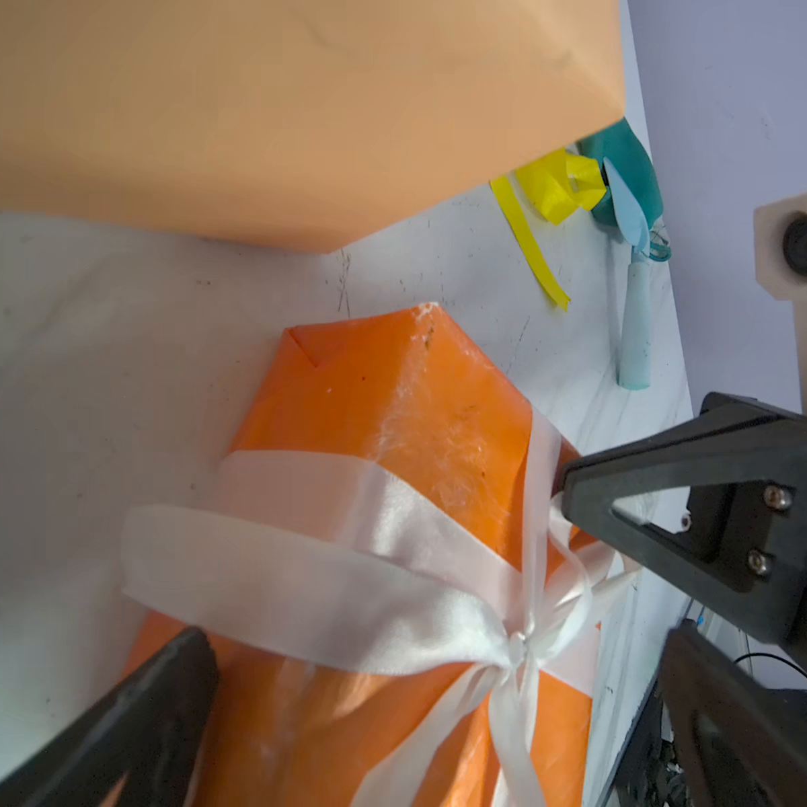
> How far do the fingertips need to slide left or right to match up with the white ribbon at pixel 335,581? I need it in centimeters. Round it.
Left: 2 cm.
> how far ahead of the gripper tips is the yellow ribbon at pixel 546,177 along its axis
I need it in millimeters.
263 mm.
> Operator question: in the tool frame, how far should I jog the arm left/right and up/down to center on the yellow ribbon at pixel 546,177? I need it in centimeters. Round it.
Right: 7 cm, up: 7 cm.
